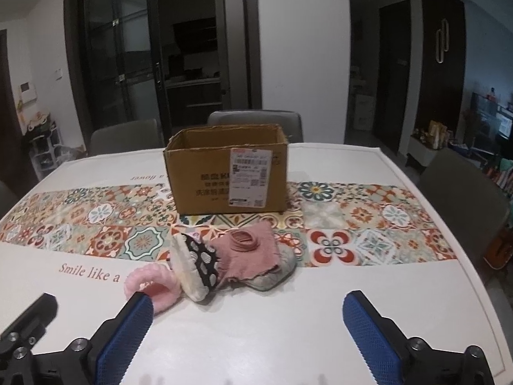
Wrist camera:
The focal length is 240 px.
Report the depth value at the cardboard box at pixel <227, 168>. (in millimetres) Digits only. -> 440
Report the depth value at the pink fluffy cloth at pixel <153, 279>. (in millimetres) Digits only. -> 311
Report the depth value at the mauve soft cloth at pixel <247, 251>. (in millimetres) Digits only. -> 394
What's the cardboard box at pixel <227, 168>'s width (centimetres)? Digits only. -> 22.8
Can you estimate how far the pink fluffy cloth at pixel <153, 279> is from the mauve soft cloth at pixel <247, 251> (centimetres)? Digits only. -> 15.7
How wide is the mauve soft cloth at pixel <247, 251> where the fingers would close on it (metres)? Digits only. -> 0.096
